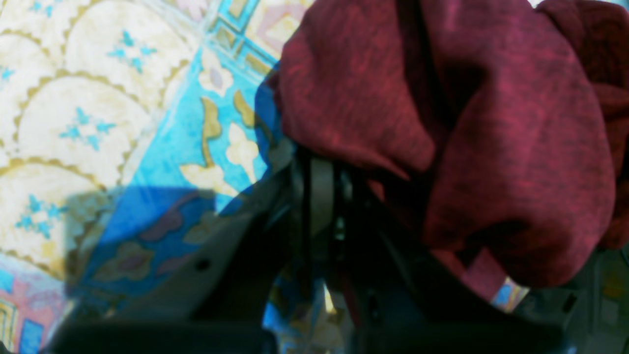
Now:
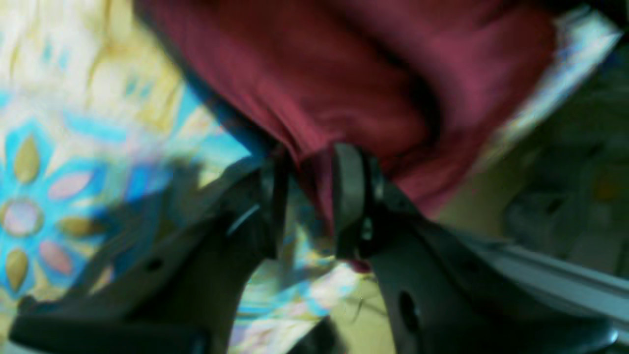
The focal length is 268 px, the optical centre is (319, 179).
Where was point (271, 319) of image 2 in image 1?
out of view
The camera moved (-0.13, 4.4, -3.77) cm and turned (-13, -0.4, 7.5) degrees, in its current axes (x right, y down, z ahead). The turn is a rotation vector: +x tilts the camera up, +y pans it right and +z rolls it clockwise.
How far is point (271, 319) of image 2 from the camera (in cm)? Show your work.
In image 1: out of view, so can't triangulate
Depth ≈ 16.7 cm
